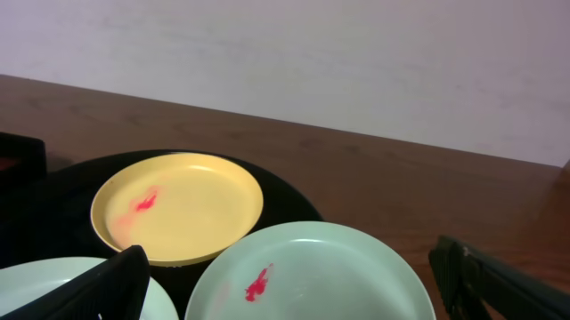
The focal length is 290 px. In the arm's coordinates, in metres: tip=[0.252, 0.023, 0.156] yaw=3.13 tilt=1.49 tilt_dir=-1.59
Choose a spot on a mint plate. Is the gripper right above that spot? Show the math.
Mint plate: pixel (311, 276)
Spot straight below the gripper: below the image
Error right in the image ≈ 0.047 m
Error up in the image ≈ 0.121 m
Image right, in the arm's axes = (cos(yaw), sin(yaw)) = (cos(3.13), sin(3.13)) = (-1.000, 0.012)
Image up, in the arm's axes = (-sin(yaw), cos(yaw)) = (-0.012, -1.000)
Move = error right * image right + error up * image up = 0.047 * (-1.000, 0.012) + 0.121 * (-0.012, -1.000) = (-0.048, -0.120) m
Goal = tip + move = (0.252, 0.023) + (-0.048, -0.120) = (0.204, -0.097) m
Distance to move = sqrt((-0.048)^2 + (-0.120)^2) = 0.129 m
Lined up (within 0.02 m)? 0.129 >= 0.02, so no
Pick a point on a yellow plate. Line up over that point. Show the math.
Yellow plate: pixel (178, 204)
Spot straight below the gripper: below the image
Error right in the image ≈ -0.106 m
Error up in the image ≈ 0.206 m
Image right, in the arm's axes = (cos(yaw), sin(yaw)) = (cos(3.13), sin(3.13)) = (-1.000, 0.012)
Image up, in the arm's axes = (-sin(yaw), cos(yaw)) = (-0.012, -1.000)
Move = error right * image right + error up * image up = -0.106 * (-1.000, 0.012) + 0.206 * (-0.012, -1.000) = (0.104, -0.207) m
Goal = tip + move = (0.252, 0.023) + (0.104, -0.207) = (0.356, -0.184) m
Distance to move = sqrt(0.104^2 + (-0.207)^2) = 0.232 m
Lined up to begin with (within 0.02 m)? 0.232 >= 0.02, so no
